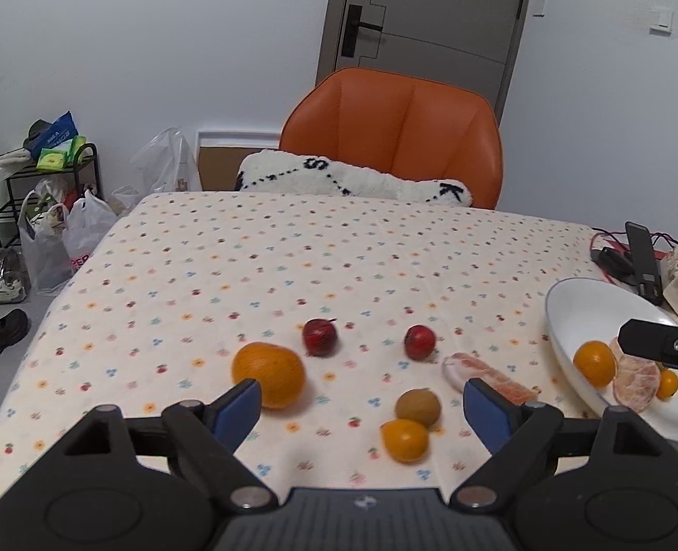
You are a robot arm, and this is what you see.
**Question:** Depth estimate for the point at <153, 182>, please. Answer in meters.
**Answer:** The camera is 1.401 meters from the point at <153, 182>.

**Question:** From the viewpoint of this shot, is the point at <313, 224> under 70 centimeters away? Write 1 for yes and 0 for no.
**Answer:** 1

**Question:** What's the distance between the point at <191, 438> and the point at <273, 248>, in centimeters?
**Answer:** Straight line: 30.4 centimeters.

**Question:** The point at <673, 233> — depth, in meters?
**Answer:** Maybe 0.763 meters.

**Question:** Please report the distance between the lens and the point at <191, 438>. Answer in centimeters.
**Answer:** It's about 8.0 centimeters away.

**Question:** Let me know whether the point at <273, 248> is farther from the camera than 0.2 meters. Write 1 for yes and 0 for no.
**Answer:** 1

